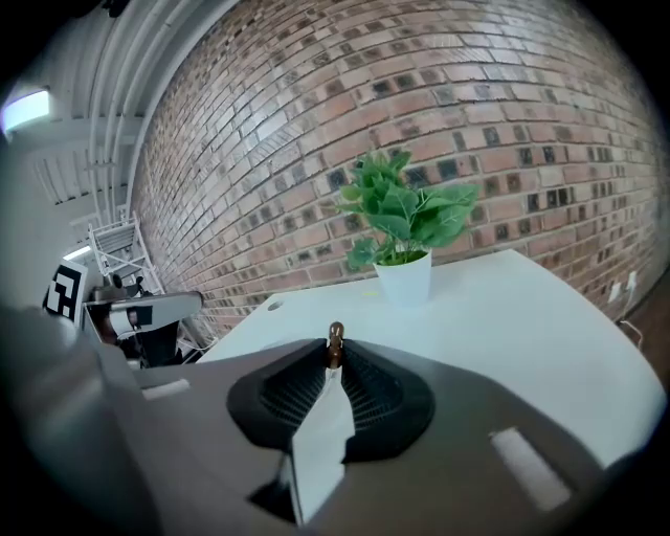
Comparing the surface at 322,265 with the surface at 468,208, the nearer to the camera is the surface at 468,208.
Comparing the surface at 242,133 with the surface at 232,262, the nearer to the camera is the surface at 242,133.
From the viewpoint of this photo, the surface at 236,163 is 44.5 cm away.
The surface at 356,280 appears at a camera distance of 47.0 cm.
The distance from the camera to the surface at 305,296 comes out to 48.8 cm.
